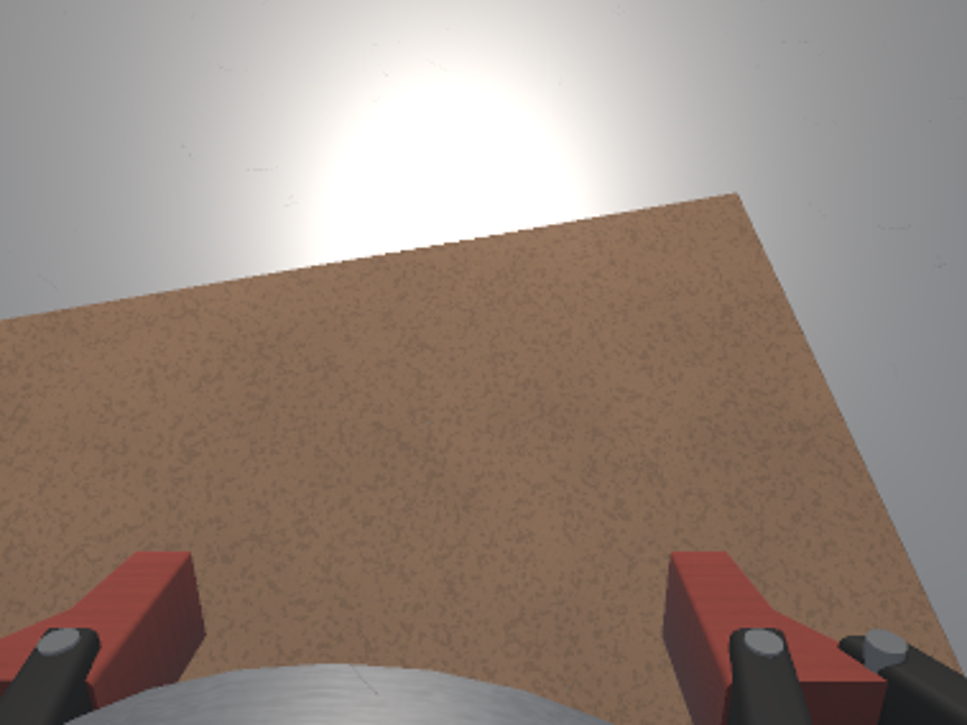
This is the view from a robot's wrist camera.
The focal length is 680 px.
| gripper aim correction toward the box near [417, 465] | Left: 0.3 inches and up: 0.1 inches. |
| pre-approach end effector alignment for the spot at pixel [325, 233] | Left: 1.8 inches and up: 1.7 inches. |
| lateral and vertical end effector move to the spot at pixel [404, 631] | Left: 0.3 inches and down: 0.9 inches. |
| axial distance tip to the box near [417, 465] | 1.8 inches. |
